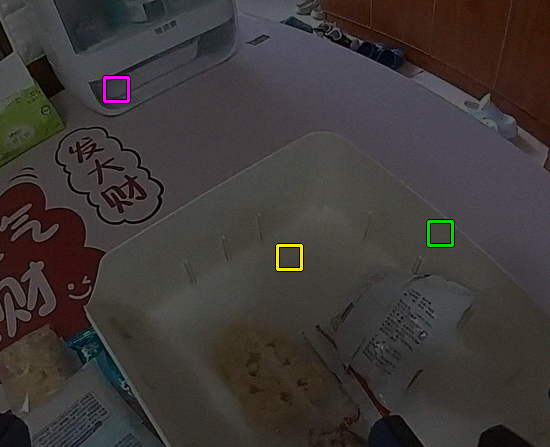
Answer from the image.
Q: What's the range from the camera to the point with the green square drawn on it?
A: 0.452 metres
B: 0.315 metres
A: B
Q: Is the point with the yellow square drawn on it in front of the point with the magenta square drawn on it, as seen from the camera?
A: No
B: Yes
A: B
